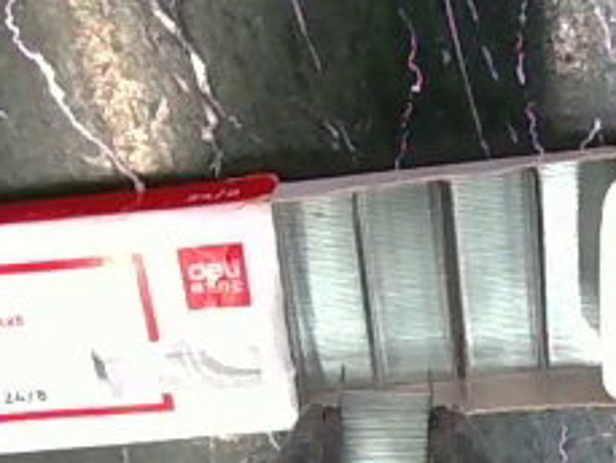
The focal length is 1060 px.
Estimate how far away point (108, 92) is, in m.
0.158
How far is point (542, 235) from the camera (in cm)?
16.3
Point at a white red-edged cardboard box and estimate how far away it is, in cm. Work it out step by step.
Pixel: (100, 316)
Endpoints: (242, 179), (263, 431)
Span in the image = √((263 - 242)² + (431 - 179)²) = 253 px
True span ≈ 4.0 cm
Distance = focal length × true span / span in the image = 1060 × 4.0 / 253 = 16.8 cm
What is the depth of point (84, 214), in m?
0.156
